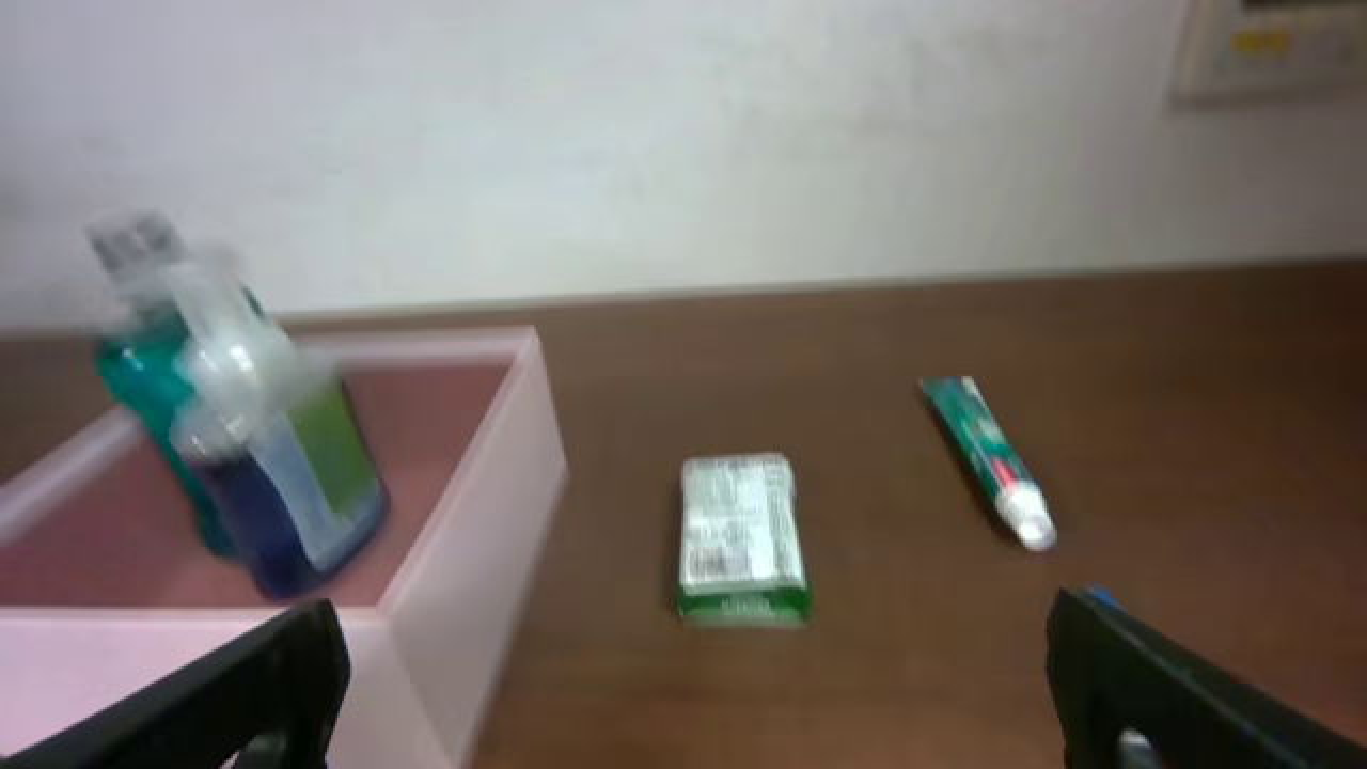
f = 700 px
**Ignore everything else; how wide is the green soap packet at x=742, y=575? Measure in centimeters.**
roughly 5.2 centimeters

